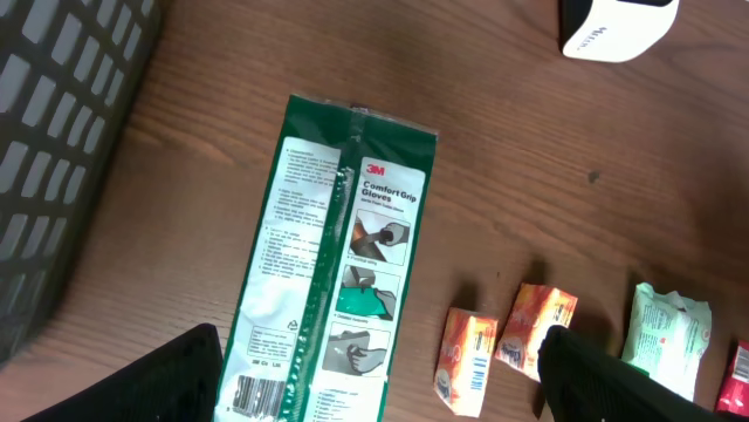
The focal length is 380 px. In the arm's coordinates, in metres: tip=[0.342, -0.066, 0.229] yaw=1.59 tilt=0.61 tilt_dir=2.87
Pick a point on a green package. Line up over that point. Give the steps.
Green package: at (310, 349)
Spot straight below the gripper: (319, 286)
Error right in the picture ≈ -0.006 m
Error up in the picture ≈ -0.051 m
Picture right, in the arm's axes = (cos(yaw), sin(yaw)) = (cos(1.59), sin(1.59)) = (-0.019, 1.000)
Picture up, in the arm's axes = (-sin(yaw), cos(yaw)) = (-1.000, -0.019)
Move = error right · picture right + error up · picture up = -0.006 · (-0.019, 1.000) + (-0.051) · (-1.000, -0.019) = (0.051, -0.005) m
Target = tip + move = (0.342, -0.066) + (0.051, -0.005) = (0.393, -0.071) m
Length of the move = √(0.051² + (-0.005)²) = 0.051 m
Lined up to begin with (within 0.02 m)? 0.051 ≥ 0.02, so no
